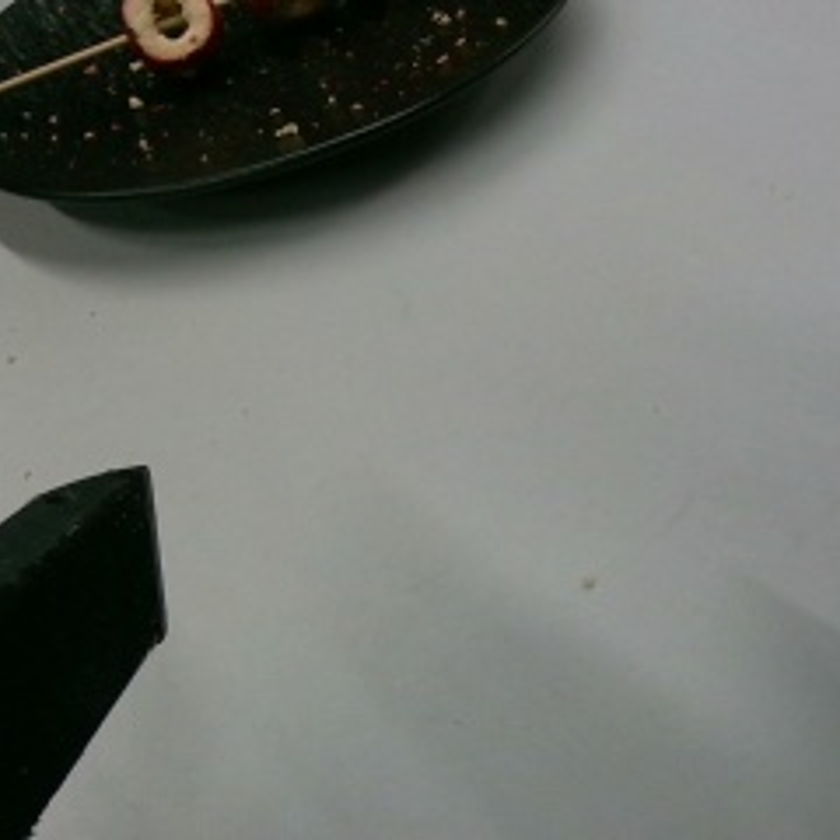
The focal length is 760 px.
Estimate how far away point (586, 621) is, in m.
0.12
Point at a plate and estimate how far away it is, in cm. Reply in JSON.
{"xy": [113, 131], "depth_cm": 22.6}
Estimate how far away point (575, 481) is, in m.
0.14
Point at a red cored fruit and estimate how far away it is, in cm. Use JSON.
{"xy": [159, 36], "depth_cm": 23.3}
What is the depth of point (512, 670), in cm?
11.9
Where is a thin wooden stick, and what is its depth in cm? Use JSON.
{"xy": [110, 43], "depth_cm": 25.6}
